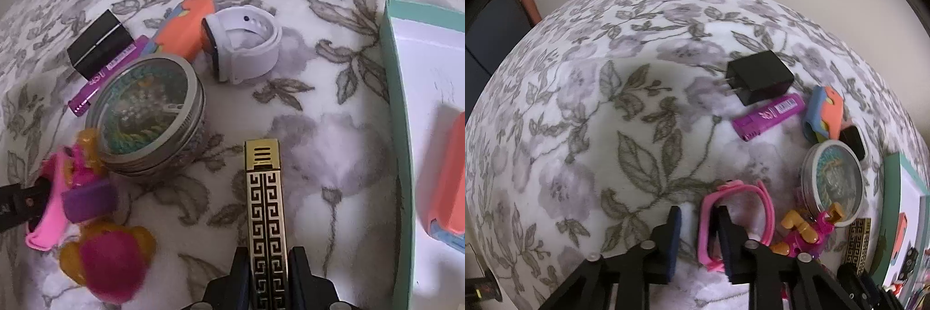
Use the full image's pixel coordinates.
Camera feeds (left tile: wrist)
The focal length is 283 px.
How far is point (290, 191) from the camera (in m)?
0.136
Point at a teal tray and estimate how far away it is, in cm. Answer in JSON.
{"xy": [398, 134], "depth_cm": 12.3}
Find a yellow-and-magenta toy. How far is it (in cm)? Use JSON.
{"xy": [111, 262], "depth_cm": 10.1}
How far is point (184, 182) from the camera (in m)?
0.146
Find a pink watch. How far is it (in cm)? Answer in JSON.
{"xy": [49, 212], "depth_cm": 11.5}
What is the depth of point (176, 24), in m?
0.166
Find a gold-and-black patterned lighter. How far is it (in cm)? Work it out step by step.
Position in the image: (265, 199)
Endpoints: (247, 233), (285, 231)
Span in pixels = sqrt((285 - 247)**2 + (233 - 231)**2) = 38 px
True span ~ 1.5 cm
Depth = focal length * true span / span in pixels = 283 * 1.5 / 38 = 11.2 cm
